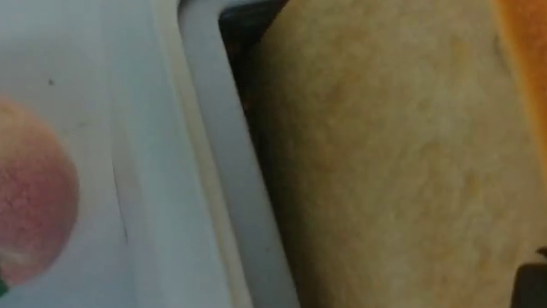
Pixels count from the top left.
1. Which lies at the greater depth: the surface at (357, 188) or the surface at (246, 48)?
The surface at (246, 48)
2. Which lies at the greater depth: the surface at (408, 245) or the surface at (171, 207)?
The surface at (171, 207)
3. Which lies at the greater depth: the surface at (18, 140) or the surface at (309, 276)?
The surface at (18, 140)
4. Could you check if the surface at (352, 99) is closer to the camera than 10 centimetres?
No
